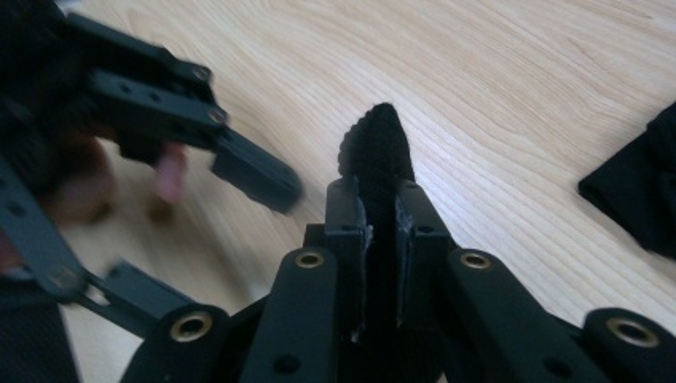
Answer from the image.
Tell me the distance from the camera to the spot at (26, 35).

11.8 centimeters

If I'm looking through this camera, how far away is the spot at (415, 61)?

24.7 centimeters

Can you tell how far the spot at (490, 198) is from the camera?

18.5 centimeters

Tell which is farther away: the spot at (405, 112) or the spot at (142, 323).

the spot at (405, 112)

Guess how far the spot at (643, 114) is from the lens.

20.5 centimeters

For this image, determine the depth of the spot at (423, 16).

27.2 centimeters

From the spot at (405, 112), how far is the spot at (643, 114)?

13.9 centimeters

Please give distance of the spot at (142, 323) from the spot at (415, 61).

22.6 centimeters

